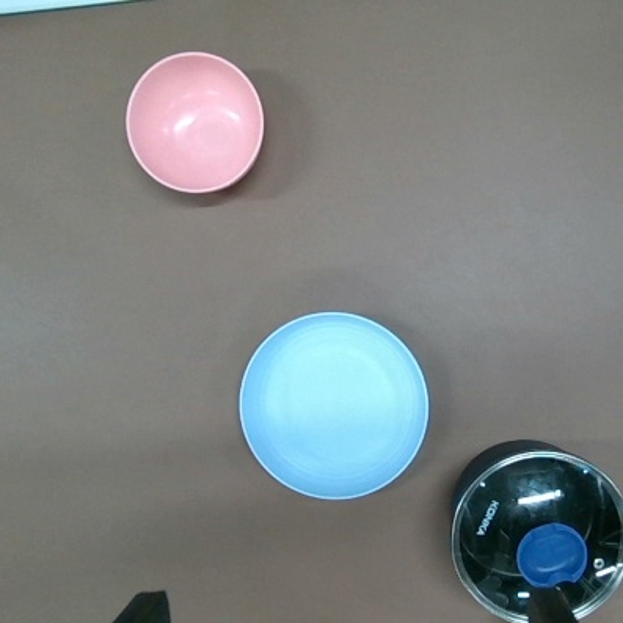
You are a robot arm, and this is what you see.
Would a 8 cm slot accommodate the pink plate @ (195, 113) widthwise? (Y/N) N
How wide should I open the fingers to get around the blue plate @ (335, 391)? 19.8 cm
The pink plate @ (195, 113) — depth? 62.3 cm
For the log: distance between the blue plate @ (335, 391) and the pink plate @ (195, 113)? 32.2 cm
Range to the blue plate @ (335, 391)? 65.2 cm
